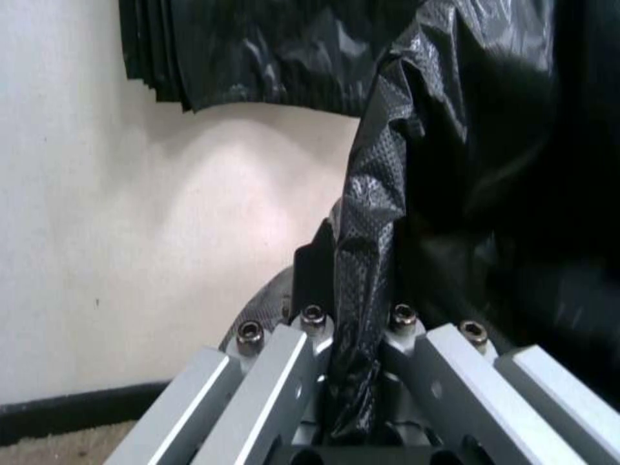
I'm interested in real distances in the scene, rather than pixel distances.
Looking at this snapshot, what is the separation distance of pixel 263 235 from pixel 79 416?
32.8 cm

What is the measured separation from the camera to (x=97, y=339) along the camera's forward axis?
0.42 metres

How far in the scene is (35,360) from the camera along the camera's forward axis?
1.323ft

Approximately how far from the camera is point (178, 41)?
27.2cm

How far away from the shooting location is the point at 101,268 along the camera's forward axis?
1.264ft

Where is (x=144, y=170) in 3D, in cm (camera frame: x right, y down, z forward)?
(-18.9, -5.5, 35.8)

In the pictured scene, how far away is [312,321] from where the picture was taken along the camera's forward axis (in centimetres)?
9.9

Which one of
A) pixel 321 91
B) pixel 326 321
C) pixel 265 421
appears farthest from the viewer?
pixel 321 91

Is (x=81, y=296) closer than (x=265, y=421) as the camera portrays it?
No

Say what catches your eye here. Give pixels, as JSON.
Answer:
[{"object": "bag", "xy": [381, 214]}]

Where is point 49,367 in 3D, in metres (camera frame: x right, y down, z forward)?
(-0.344, 0.132, 0.412)

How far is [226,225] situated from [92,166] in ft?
0.51

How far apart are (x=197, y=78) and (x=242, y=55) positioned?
0.181 feet

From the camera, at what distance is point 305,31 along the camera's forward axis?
323 millimetres

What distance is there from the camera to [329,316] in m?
0.10

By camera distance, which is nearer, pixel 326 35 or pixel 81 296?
pixel 326 35

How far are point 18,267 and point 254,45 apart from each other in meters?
0.33

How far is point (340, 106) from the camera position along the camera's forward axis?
342 mm
